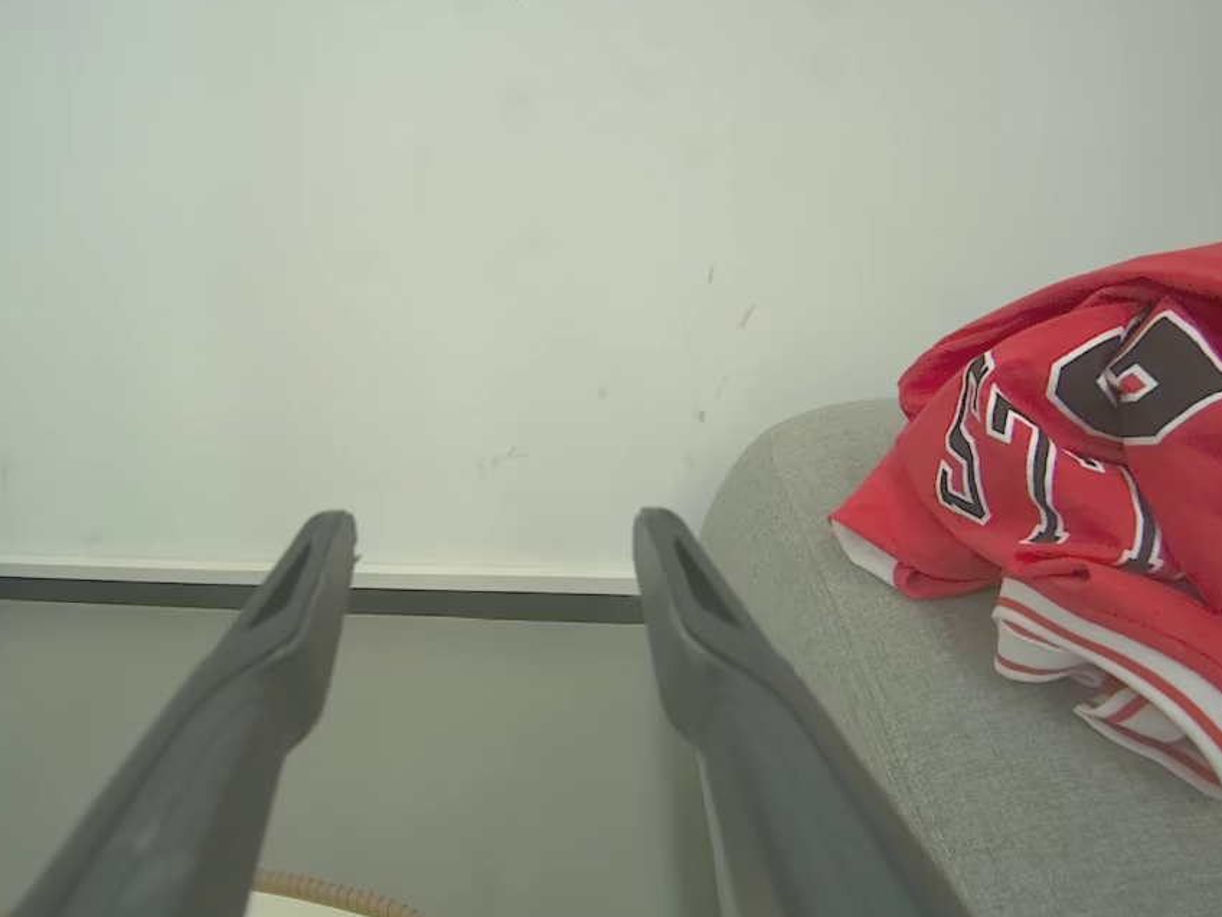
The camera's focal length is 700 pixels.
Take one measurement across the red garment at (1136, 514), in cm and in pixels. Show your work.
True span ≈ 16.7 cm
Endpoints: (1136, 260), (1136, 750)
Span in pixels = 750 − 260 = 490 px
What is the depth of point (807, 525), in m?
0.39
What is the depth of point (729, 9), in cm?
48.0
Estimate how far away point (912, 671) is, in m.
0.28
